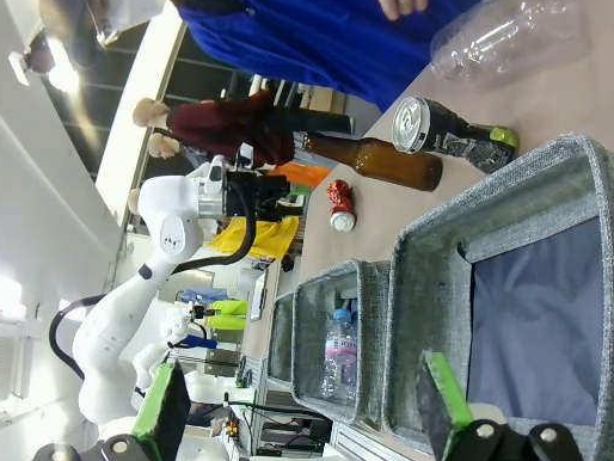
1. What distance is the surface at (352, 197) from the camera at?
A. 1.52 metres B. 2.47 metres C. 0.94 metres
C.
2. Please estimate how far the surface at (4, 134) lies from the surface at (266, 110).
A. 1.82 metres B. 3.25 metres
A.
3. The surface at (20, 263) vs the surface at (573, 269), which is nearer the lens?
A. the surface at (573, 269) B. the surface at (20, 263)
A.
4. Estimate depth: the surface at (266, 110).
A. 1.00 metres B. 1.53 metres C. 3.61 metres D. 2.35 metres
D.
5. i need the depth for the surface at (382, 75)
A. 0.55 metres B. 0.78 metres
B.
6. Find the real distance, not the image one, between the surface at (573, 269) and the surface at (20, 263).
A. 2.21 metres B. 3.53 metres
B.
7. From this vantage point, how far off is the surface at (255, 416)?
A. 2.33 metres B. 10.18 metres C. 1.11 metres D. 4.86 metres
A.
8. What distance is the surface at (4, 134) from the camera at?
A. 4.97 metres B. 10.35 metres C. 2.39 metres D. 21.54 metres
C.
